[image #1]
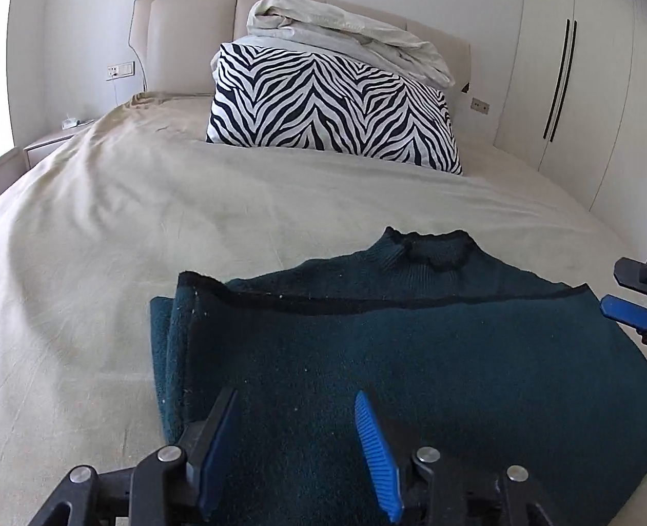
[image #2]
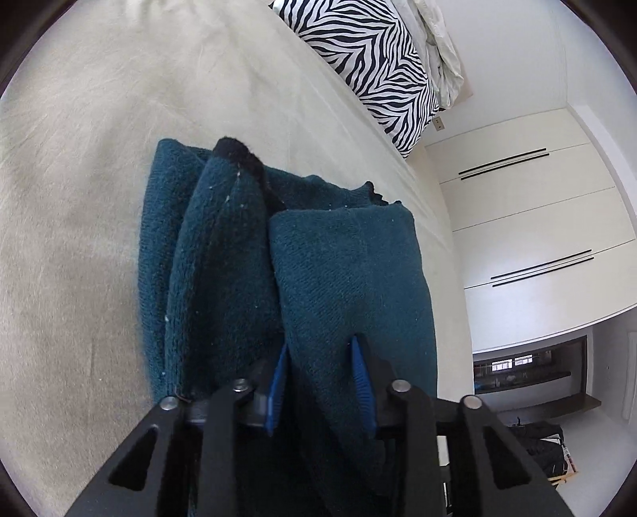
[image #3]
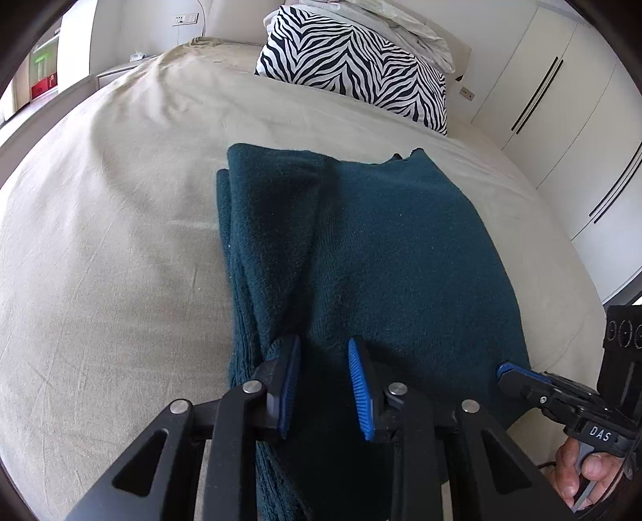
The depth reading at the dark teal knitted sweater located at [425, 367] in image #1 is 175 millimetres.
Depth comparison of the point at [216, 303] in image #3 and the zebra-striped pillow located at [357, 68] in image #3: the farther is the zebra-striped pillow located at [357, 68] in image #3.
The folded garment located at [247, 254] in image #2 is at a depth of 106 millimetres.
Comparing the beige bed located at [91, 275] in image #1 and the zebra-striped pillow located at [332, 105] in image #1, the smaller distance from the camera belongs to the beige bed.
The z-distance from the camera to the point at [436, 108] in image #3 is 542 millimetres.
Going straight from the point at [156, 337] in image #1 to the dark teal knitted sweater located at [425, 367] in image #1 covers 162 millimetres.
